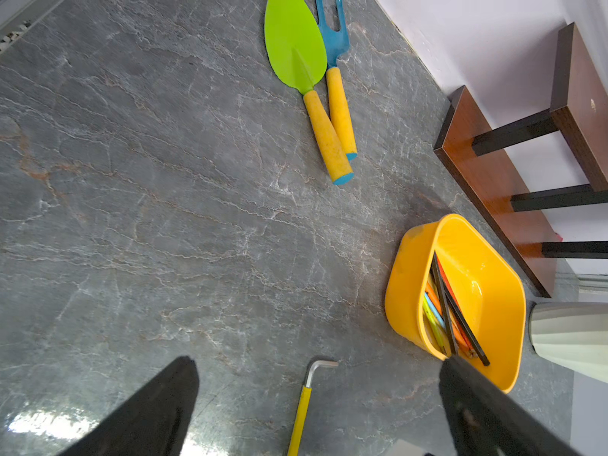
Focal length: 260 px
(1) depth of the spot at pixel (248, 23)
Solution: The camera sees the spot at pixel (248, 23) at a depth of 0.27 metres.
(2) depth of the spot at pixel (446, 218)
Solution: The camera sees the spot at pixel (446, 218) at a depth of 0.30 metres.
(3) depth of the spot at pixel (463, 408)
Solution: The camera sees the spot at pixel (463, 408) at a depth of 0.08 metres.
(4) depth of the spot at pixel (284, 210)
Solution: The camera sees the spot at pixel (284, 210) at a depth of 0.27 metres.
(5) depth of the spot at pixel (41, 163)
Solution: The camera sees the spot at pixel (41, 163) at a depth of 0.19 metres.
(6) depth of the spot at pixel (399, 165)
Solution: The camera sees the spot at pixel (399, 165) at a depth of 0.36 metres.
